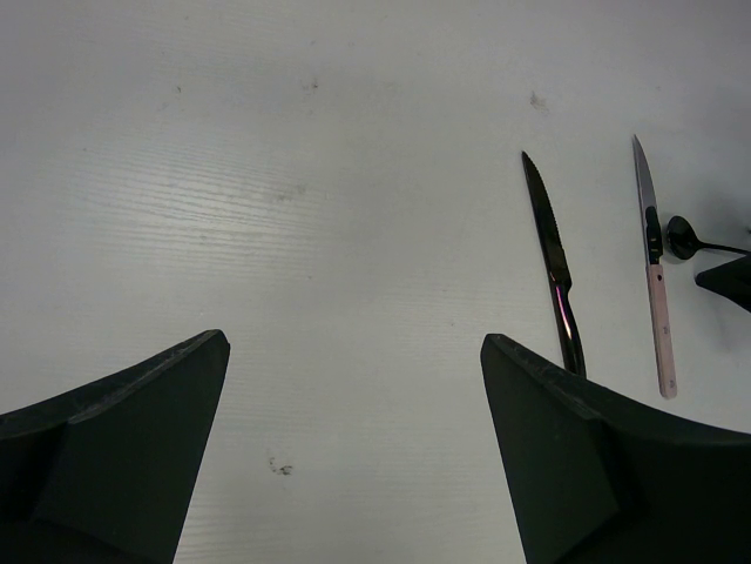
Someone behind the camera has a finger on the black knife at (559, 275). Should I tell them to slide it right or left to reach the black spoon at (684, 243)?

Right

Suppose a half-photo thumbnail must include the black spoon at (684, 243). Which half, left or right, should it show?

Right

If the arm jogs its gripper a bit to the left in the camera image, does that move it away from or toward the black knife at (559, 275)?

Away from

